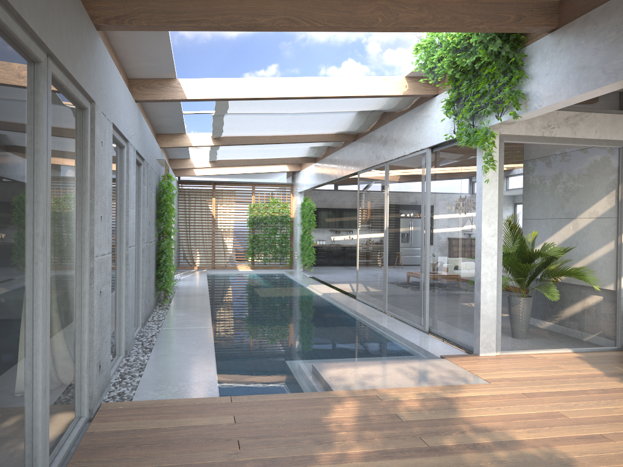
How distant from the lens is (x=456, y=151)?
727cm

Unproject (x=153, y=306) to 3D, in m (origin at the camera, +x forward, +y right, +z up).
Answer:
(9.57, -2.80, -1.29)

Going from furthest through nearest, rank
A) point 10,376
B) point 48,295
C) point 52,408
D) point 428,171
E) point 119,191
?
point 428,171
point 119,191
point 52,408
point 48,295
point 10,376

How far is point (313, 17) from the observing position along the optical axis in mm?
4614

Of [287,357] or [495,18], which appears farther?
[287,357]

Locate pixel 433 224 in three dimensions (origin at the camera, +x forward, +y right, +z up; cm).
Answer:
(798, 180, 14)

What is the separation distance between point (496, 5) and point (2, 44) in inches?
164

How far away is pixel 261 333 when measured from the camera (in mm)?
8070

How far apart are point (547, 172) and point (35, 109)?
5.75 meters

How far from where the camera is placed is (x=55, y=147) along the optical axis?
3368 mm

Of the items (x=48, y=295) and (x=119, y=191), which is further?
(x=119, y=191)

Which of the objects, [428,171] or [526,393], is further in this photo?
[428,171]

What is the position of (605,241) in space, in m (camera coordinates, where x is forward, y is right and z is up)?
(6.81, 3.71, -0.10)

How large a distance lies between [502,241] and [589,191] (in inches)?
52.5

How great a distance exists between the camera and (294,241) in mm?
19300

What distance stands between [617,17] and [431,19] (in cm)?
148

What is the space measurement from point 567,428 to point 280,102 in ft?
19.0

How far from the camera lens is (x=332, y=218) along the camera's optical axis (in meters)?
21.3

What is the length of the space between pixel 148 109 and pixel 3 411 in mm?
6822

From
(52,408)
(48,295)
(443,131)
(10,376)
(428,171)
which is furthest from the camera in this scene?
(428,171)

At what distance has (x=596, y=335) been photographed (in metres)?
6.81

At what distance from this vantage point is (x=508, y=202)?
257 inches

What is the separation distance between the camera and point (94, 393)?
14.1ft
